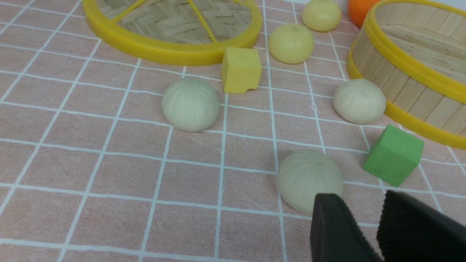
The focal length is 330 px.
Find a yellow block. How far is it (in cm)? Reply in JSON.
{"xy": [241, 71], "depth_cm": 33.2}
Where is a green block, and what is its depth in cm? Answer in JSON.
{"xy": [395, 155], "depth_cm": 28.7}
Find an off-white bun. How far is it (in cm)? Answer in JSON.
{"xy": [309, 180], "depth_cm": 25.2}
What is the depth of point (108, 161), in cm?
26.4
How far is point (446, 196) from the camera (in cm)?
30.8
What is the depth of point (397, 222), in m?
0.11
